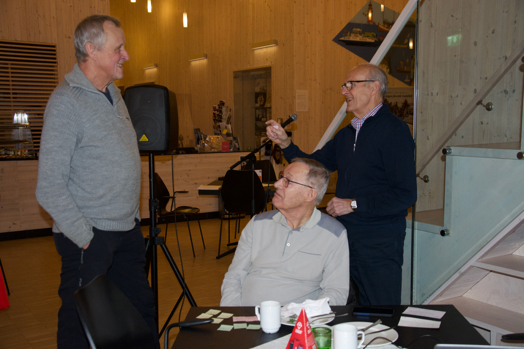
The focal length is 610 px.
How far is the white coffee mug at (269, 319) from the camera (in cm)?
199.9
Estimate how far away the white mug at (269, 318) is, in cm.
199.9
